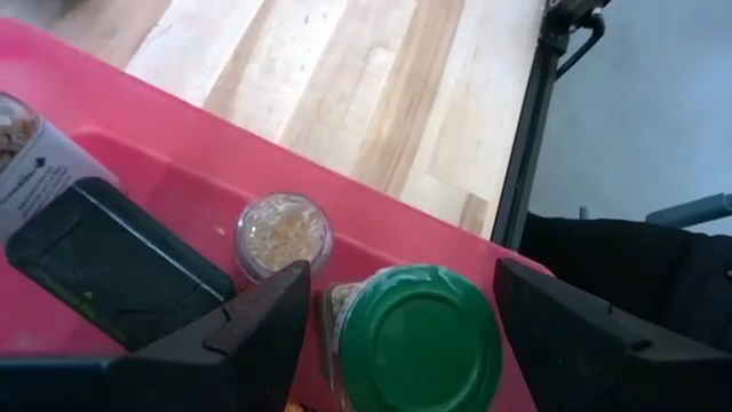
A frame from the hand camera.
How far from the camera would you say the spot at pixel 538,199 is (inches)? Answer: 46.9
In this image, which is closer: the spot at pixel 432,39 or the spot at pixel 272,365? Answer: spot at pixel 272,365
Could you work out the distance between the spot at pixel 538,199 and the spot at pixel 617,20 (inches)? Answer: 37.2
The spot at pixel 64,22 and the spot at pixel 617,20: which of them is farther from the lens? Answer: spot at pixel 617,20
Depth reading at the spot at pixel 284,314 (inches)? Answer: 3.2
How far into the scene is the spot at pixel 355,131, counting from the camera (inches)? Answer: 8.7
